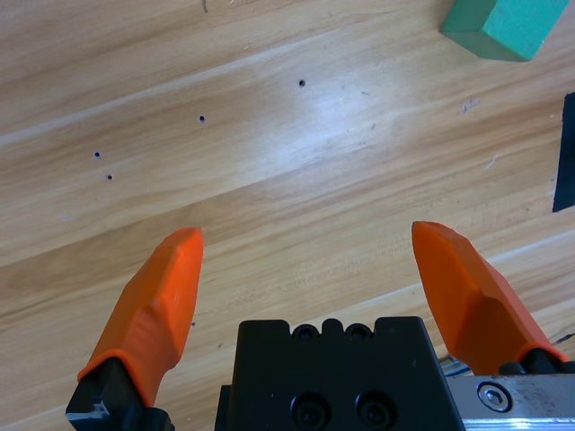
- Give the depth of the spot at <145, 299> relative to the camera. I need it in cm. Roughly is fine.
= 10
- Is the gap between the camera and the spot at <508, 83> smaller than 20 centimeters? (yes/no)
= No.
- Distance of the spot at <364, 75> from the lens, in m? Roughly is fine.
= 0.23
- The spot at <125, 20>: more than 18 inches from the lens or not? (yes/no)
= No.
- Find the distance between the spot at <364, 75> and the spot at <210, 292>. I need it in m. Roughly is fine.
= 0.20
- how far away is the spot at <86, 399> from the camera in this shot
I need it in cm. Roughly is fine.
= 7
